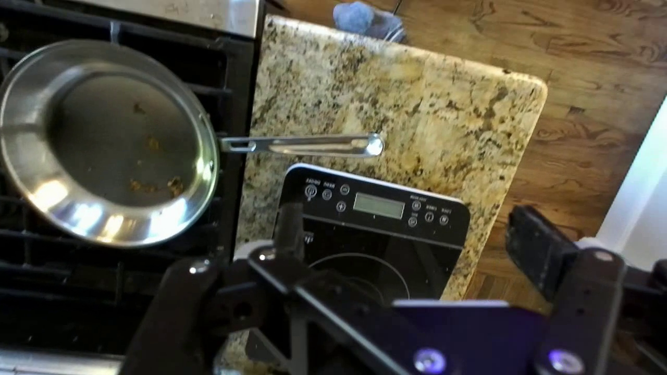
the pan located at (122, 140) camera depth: 53 cm
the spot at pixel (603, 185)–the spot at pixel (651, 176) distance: 17 cm
